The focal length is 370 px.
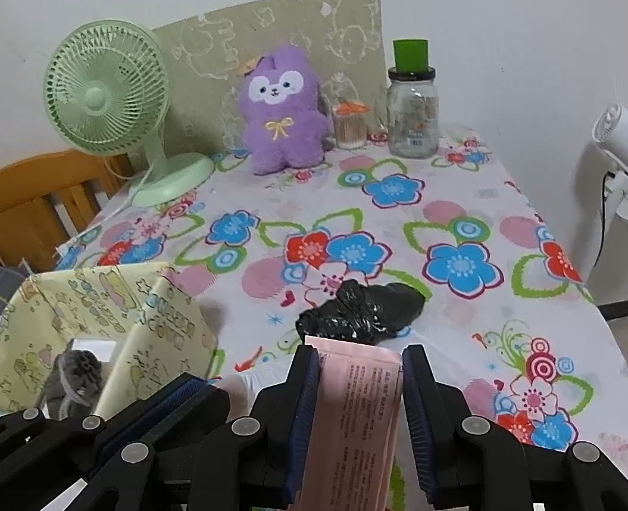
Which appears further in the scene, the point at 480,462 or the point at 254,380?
the point at 254,380

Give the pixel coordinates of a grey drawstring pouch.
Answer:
(73,374)

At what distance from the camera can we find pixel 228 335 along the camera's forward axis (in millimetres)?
329

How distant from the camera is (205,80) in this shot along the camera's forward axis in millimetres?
627

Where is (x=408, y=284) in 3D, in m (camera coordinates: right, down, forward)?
(0.089, 0.028, 0.339)

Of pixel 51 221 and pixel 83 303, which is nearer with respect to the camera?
pixel 83 303

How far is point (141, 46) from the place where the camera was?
407mm

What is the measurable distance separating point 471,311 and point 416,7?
1.753ft

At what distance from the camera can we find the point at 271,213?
1.592 ft

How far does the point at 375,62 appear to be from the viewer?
0.590 metres

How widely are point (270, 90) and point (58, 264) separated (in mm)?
450

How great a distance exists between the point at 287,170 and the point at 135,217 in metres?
0.268

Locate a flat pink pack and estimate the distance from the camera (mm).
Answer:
(347, 452), 110 mm

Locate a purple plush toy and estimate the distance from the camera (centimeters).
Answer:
(281,115), 54.4 centimeters

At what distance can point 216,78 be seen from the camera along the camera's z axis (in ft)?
2.049

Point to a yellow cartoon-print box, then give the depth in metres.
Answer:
[123, 308], 0.293 metres

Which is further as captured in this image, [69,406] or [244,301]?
[244,301]

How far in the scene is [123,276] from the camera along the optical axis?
0.896 ft

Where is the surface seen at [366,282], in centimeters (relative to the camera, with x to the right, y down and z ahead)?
(5.1, 2.6, 35.1)

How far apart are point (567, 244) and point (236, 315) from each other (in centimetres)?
86.4

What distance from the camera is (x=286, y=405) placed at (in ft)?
0.292
